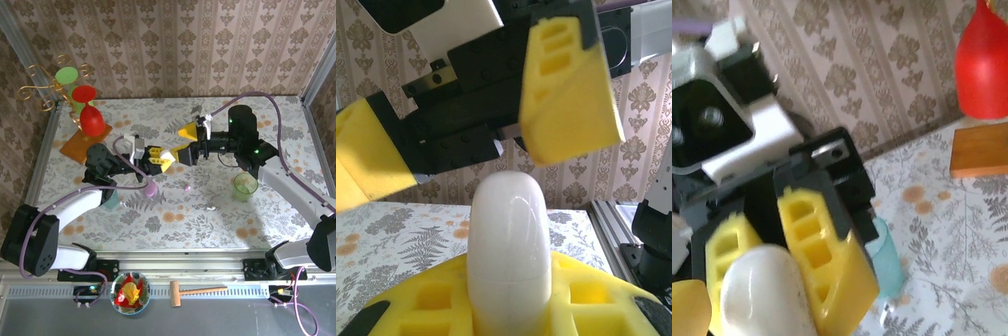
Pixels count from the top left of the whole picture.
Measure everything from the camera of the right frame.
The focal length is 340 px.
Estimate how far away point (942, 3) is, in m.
0.654
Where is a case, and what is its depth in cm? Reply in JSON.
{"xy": [771, 318], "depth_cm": 9.7}
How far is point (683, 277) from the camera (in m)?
0.412
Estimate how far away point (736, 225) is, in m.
0.145
